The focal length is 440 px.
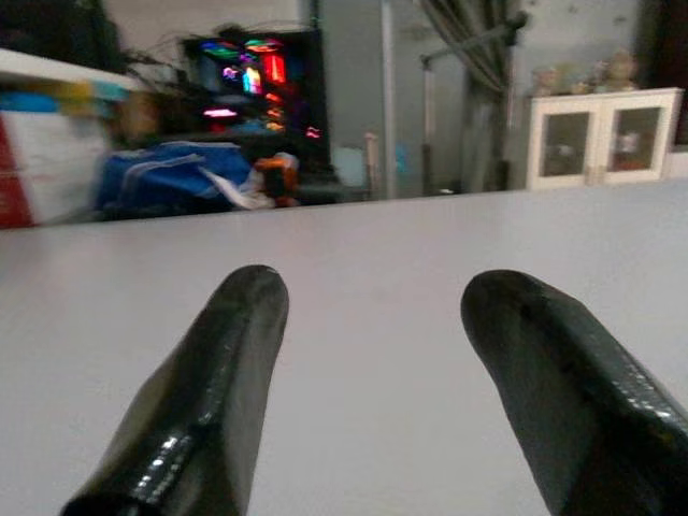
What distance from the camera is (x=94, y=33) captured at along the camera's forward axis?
3.351ft

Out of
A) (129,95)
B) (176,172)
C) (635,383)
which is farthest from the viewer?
(129,95)

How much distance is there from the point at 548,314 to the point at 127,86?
1.191 metres

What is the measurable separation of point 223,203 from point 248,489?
81.1 centimetres

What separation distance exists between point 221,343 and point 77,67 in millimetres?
1061

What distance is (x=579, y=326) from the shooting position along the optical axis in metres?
0.071

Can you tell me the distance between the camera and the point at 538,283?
8.7cm

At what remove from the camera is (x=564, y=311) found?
75 mm

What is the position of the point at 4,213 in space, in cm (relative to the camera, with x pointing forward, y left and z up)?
(81.1, 63.5, 7.4)

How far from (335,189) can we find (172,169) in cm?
30.7

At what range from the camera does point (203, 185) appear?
2.711ft

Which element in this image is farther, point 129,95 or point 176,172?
point 129,95

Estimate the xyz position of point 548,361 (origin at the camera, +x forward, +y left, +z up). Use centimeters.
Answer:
(7.1, -3.3, -1.8)

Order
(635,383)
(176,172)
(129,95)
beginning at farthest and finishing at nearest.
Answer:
(129,95) > (176,172) > (635,383)

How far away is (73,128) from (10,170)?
0.182 metres

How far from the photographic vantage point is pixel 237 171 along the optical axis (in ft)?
2.992

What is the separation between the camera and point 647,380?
2.47 inches

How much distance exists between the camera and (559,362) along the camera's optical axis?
6.9 cm

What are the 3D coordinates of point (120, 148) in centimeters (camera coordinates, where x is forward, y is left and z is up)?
(111.0, 57.2, 26.6)

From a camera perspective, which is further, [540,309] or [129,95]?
[129,95]

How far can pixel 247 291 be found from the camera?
0.083 m

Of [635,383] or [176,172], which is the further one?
[176,172]
